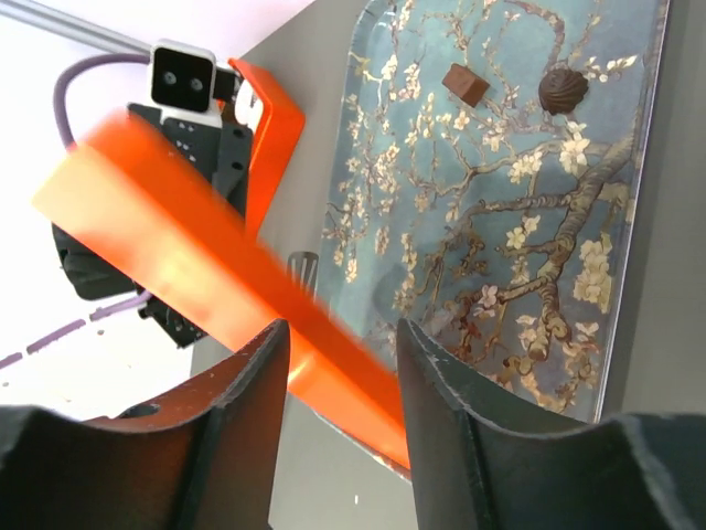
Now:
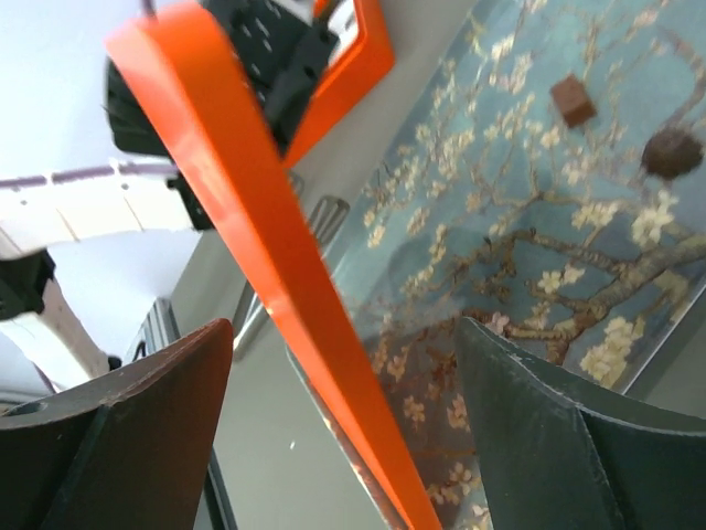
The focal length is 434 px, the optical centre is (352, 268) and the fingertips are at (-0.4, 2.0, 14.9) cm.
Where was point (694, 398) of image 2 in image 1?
[683, 280]
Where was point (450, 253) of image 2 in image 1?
[422, 254]
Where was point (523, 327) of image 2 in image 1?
[512, 287]
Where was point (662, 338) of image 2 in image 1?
[627, 240]
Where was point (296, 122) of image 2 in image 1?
[242, 202]
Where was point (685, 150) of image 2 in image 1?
[571, 82]
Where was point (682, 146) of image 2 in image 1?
[566, 80]
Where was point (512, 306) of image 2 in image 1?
[494, 274]
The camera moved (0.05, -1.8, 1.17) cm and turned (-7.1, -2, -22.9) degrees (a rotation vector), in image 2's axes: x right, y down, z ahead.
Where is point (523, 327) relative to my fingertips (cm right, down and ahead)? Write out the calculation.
In image 1: (512, 287)
Lens distortion: small
Without the rotation = (512, 287) rotated by (7.1, 2, 22.9) degrees = (518, 299)
Disparity in y = 299 - 327 = -28 px
Pixels from centre = 299 - 268 = 31 px
Depth = (focal length * move down - pixels from centre * move ahead) / disparity = (434 * (-1.8) - 31 * 1.17) / (-28) = (-781.2 - 36.27) / (-28) = -817.47 / (-28) = 29.2 cm
Right of the camera = (x - centre x) * depth / focal length = (523 - 352) * 29.2 / 434 = 11.5 cm
Down from the camera = (y - centre y) * depth / focal length = (327 - 268) * 29.2 / 434 = 4.0 cm
Offset = (right, down, depth) - fingertips = (11.5, 4.0, 29.2) - (-0.4, 2.0, 14.9) = (11.9, 2.0, 14.3) cm
If I closed now, would that point be between the fingertips? no
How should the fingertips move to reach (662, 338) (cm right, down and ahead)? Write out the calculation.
In image 1: (627, 240)
Lens distortion: small
Without the rotation = (627, 240) rotated by (7.1, 2, 22.9) degrees = (648, 301)
Disparity in y = 301 - 338 = -37 px
Pixels from centre = 301 - 268 = 33 px
Depth = (focal length * move down - pixels from centre * move ahead) / disparity = (434 * (-1.8) - 33 * 1.17) / (-37) = (-781.2 - 38.61) / (-37) = -819.81 / (-37) = 22.2 cm
Right of the camera ≈ 16.1 cm
Down from the camera ≈ 3.6 cm
Offset = (right, down, depth) - fingertips = (16.1, 3.6, 22.2) - (-0.4, 2.0, 14.9) = (16.5, 1.6, 7.3) cm
If I closed now, would that point be between the fingertips? no
